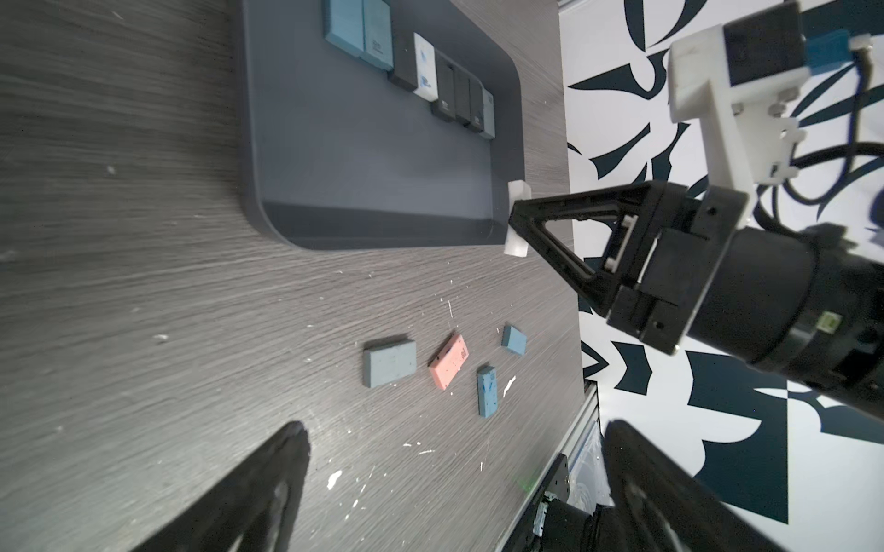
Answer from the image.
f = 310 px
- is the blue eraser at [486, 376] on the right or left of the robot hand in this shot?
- right
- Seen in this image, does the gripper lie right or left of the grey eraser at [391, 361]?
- right
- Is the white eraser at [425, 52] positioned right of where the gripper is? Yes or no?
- no
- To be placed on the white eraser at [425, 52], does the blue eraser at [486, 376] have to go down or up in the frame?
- up
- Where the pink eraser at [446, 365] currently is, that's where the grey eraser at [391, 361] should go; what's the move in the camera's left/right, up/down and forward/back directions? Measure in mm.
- 41 mm right, 18 mm down, 51 mm forward
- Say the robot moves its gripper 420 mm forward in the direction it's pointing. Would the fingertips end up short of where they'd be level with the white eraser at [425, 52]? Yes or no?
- no
